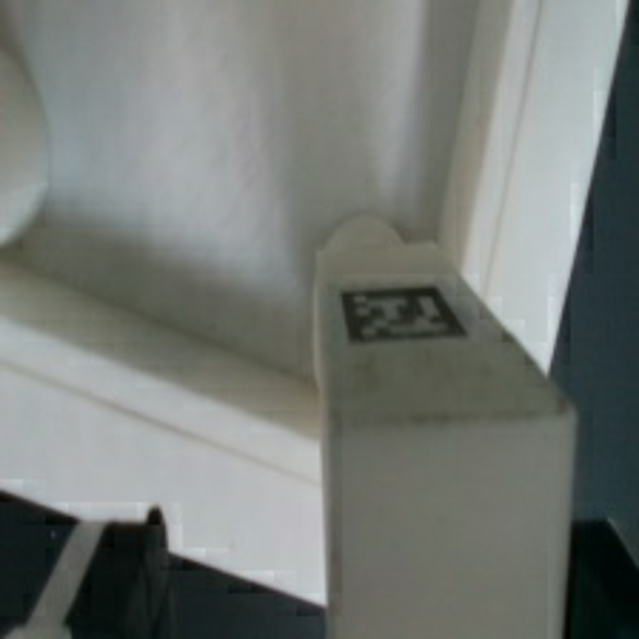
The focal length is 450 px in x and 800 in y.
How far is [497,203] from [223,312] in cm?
8.2

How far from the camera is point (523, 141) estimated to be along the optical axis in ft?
0.370

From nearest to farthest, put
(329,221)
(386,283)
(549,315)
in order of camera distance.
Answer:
(386,283) < (549,315) < (329,221)

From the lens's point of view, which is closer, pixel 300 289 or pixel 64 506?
pixel 64 506

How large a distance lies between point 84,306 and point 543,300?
0.426 ft

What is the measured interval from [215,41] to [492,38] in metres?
0.076

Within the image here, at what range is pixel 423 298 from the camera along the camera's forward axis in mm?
88

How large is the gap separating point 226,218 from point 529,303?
8.7 centimetres

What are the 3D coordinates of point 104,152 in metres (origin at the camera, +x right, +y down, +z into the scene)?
(-0.065, -0.027, 0.135)

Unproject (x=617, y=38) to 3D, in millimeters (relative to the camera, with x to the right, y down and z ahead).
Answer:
(71, -38, 109)

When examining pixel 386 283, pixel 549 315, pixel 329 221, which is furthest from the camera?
pixel 329 221

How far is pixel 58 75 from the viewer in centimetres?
13.1

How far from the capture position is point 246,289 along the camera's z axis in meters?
0.142

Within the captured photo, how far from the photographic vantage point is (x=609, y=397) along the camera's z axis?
0.154m

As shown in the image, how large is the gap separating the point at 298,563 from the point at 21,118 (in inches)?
4.09

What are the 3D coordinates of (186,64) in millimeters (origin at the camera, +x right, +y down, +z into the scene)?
(-40, -41, 132)

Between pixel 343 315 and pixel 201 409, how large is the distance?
2.14 inches

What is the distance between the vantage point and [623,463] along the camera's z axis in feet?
0.519

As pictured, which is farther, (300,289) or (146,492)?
(300,289)

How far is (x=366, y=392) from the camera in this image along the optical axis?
6.0 cm

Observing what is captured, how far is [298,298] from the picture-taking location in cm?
14.3

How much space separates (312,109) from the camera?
135 mm

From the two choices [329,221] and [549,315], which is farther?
[329,221]
